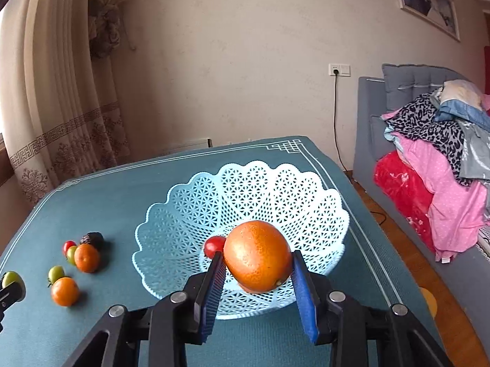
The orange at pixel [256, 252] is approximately 3.4 cm in width.
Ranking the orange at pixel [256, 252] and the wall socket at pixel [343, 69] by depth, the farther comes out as the wall socket.
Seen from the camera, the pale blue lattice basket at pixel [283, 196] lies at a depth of 27.8 cm.
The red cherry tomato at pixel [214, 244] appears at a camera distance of 21.8 cm.
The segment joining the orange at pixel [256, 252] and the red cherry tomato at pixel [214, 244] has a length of 12.5 cm.
